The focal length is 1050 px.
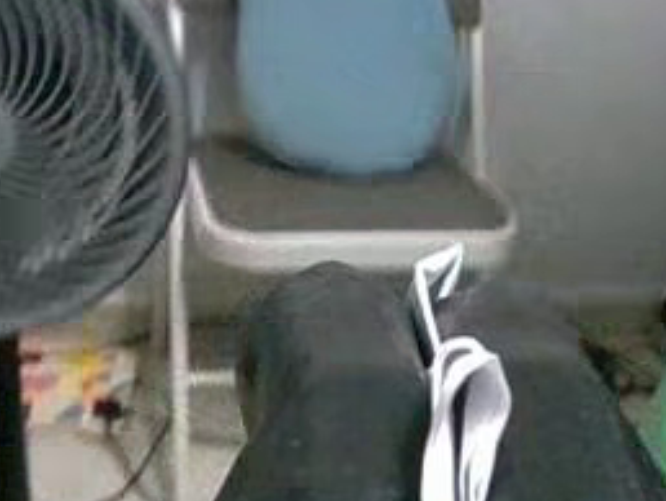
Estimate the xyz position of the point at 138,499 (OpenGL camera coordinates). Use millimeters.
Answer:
(-233, -298, -1254)

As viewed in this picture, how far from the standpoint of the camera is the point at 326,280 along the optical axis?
0.09 m

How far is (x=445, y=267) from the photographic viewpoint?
92 mm

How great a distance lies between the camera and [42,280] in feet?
2.03

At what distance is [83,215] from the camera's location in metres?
0.61

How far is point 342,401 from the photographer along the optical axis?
0.227 feet

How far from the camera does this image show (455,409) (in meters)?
0.07

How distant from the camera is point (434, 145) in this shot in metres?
1.30

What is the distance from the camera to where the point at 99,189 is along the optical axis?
0.61 metres

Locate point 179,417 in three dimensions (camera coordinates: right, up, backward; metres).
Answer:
(-0.179, -0.194, -1.224)

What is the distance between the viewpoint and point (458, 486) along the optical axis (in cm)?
6.6

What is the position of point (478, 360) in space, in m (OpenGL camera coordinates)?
(0.010, -0.007, -0.071)
